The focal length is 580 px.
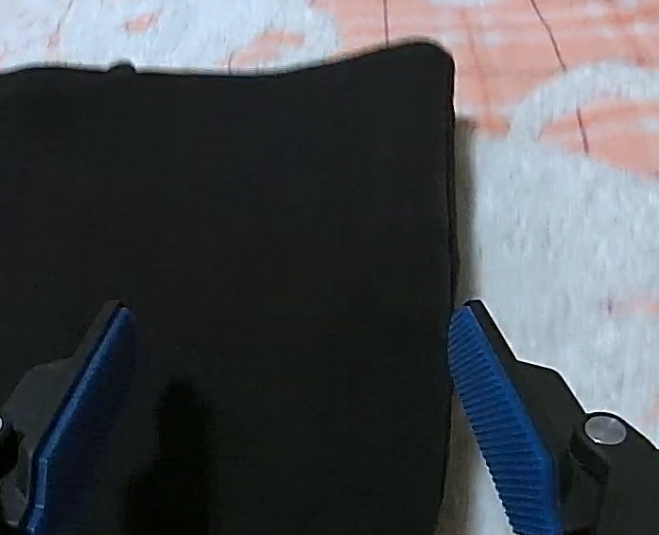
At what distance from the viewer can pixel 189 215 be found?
0.181 meters

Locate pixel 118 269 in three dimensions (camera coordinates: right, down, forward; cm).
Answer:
(-6.5, 0.2, 17.2)

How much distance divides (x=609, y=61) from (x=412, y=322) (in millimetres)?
169

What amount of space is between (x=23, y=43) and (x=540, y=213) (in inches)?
13.68

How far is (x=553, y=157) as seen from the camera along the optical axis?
0.205 meters

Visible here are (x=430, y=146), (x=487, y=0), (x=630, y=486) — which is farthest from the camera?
(x=487, y=0)

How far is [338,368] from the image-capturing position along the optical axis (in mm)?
146

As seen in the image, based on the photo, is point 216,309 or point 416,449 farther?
point 216,309

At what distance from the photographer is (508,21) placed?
0.264m

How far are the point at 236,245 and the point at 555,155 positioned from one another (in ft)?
0.401

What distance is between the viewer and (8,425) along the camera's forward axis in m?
0.073

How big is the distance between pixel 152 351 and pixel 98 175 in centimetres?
7.9

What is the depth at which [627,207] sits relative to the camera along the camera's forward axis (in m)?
0.183

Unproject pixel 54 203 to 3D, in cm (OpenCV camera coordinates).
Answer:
(-9.8, -2.1, 19.2)

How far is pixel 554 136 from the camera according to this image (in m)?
0.211

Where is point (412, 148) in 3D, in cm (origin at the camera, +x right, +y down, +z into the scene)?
(2.7, -3.7, 18.2)

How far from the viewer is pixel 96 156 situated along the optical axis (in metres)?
0.203

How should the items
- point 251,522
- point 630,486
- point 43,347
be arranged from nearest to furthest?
point 630,486, point 251,522, point 43,347

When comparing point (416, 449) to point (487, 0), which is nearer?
point (416, 449)

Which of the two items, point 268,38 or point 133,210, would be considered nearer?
point 133,210

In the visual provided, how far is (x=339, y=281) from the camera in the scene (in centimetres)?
16.0

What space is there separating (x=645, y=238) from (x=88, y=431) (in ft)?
0.558

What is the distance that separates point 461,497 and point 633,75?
191 millimetres
